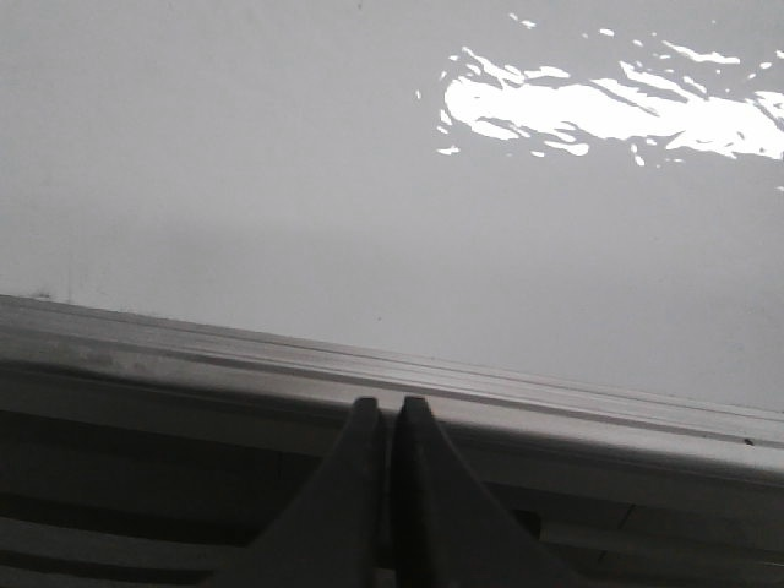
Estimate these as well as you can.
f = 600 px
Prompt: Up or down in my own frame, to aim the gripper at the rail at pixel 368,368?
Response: Down

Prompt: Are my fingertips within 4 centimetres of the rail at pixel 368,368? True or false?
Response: False

